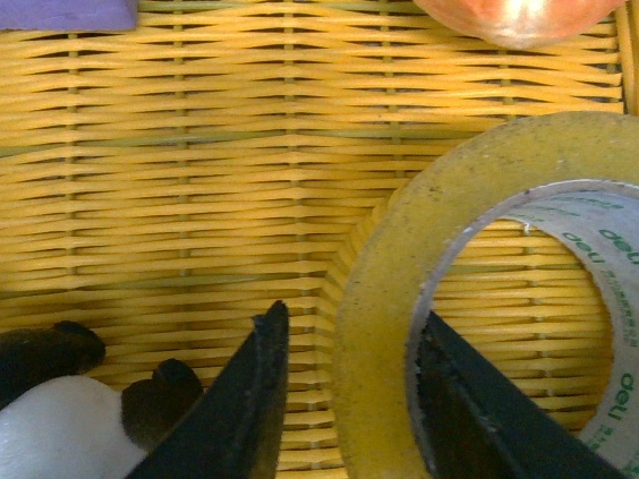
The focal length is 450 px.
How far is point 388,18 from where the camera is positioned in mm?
149

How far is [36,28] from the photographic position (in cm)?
13.2

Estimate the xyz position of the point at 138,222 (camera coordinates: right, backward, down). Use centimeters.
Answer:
(-5.6, -13.7, -0.5)

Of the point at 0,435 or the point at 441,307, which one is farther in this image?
the point at 441,307

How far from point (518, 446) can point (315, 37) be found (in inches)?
5.03

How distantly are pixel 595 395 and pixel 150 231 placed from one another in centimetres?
14.6

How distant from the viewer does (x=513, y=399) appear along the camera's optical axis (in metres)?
0.071

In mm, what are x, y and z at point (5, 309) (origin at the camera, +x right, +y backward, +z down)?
(-93, -129, 21)

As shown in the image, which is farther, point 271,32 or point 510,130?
point 271,32

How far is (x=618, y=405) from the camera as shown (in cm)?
13.3

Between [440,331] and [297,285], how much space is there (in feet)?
0.187

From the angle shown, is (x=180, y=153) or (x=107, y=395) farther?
(x=180, y=153)

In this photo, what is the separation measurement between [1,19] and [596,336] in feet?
0.673

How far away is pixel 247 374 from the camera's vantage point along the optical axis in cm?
7.4

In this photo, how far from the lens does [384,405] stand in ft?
0.285

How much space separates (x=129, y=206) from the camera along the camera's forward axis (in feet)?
0.447

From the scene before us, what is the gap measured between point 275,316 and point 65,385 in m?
0.049

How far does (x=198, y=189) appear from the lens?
138 millimetres

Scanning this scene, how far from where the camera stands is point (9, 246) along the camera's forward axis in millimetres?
130

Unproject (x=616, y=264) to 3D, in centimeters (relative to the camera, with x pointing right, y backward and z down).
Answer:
(8.3, -12.9, 0.7)

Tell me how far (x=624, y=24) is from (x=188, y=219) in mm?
156
